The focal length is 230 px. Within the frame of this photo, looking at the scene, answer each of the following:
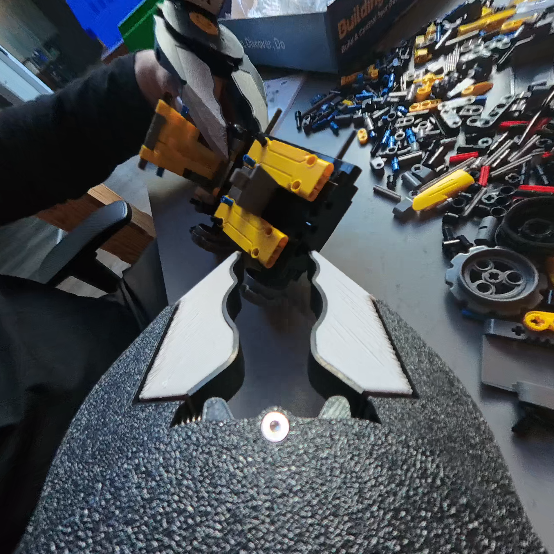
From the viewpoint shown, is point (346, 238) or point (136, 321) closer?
point (346, 238)

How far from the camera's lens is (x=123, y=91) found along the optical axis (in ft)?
0.872

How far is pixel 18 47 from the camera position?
3680 mm

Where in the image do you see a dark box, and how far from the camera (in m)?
[300,41], 0.264 m

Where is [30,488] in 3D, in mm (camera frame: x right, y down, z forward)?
(-211, 181, 200)

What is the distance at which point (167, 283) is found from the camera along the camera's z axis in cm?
24.8

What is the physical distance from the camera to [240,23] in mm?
318

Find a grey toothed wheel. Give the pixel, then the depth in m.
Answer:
(496, 279), 0.124 m

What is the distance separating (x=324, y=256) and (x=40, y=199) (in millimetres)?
397

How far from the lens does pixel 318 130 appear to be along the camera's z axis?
249 millimetres

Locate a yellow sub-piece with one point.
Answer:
[176, 149]

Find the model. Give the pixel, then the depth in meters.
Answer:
(288, 167), 0.138 meters

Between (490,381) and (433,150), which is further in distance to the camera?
(433,150)

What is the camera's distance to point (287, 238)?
0.439ft

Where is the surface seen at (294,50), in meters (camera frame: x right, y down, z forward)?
(0.020, -0.273, 0.282)

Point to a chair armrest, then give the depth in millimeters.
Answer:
(98, 222), 434 millimeters

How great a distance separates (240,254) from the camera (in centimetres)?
13.5

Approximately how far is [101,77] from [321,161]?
312mm

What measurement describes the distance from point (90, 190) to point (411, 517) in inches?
44.87

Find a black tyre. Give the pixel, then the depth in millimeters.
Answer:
(532, 225), 123 millimeters

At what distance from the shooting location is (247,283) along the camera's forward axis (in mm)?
157

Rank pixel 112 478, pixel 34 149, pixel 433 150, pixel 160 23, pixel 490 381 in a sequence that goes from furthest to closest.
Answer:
pixel 34 149 → pixel 160 23 → pixel 433 150 → pixel 490 381 → pixel 112 478

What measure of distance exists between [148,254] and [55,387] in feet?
0.810
